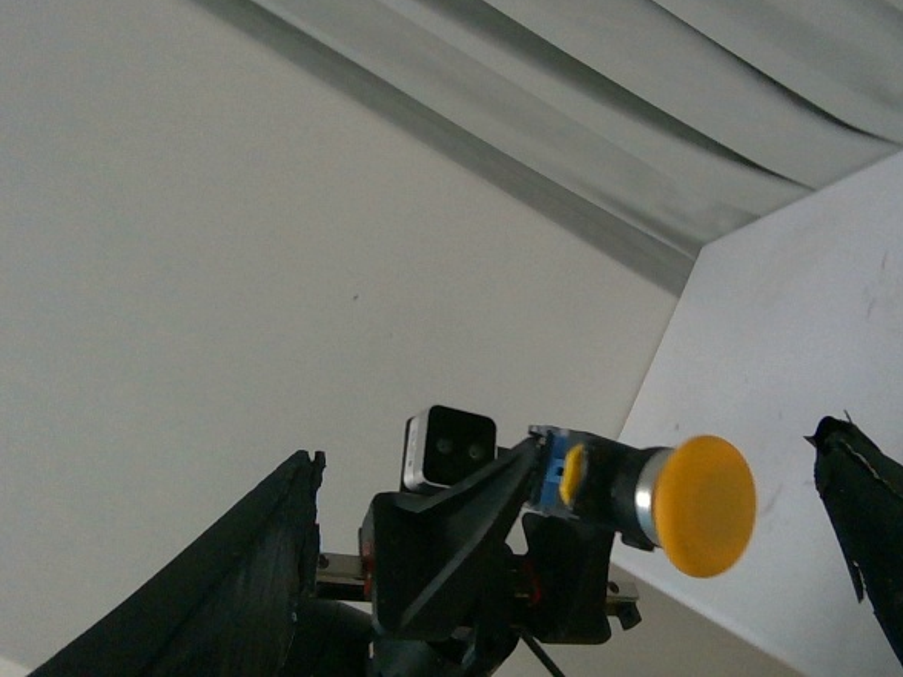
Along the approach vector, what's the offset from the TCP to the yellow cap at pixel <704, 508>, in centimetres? Estimated 3.1 centimetres.
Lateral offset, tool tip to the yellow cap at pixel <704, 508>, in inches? It comes to 1.7 inches right.
